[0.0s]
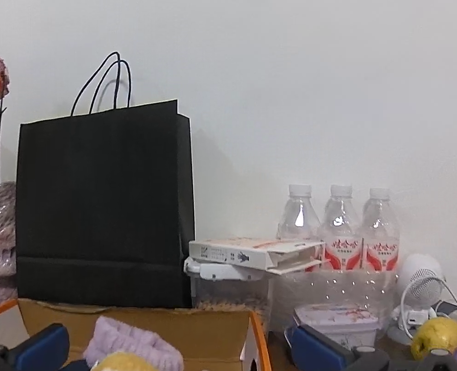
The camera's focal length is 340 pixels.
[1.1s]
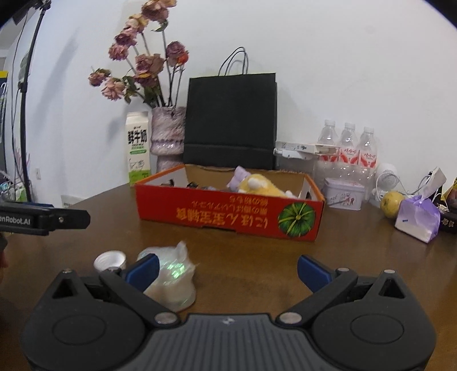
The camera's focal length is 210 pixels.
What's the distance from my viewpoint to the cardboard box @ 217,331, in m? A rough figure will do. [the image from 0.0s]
0.39 m
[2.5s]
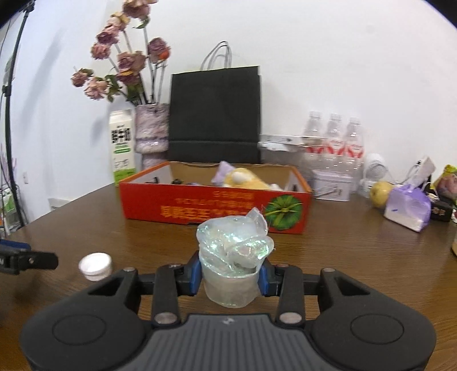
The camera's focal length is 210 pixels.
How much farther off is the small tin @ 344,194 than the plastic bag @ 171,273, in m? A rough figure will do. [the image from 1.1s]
0.31 m
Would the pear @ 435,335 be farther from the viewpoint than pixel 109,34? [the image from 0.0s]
no
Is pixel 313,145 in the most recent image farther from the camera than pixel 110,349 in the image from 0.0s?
yes
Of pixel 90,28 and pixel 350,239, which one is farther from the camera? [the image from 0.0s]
pixel 90,28
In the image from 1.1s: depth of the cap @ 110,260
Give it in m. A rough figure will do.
0.23 m
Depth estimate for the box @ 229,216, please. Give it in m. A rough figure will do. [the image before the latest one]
0.34 m
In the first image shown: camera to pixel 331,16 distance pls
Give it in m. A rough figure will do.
0.53 m
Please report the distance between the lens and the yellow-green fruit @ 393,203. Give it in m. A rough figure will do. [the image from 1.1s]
0.40 m
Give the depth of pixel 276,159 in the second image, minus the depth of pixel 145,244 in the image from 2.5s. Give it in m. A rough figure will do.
0.25 m
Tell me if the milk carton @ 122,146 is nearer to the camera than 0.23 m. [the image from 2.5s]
no
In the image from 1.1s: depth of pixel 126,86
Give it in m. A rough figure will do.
0.53 m
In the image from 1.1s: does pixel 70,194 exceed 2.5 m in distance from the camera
no
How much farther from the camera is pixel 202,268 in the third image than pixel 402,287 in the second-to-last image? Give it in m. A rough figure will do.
0.06 m
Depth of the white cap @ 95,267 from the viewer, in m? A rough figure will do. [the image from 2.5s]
0.21 m
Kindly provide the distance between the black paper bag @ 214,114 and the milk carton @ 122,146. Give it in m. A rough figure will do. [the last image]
0.29 m
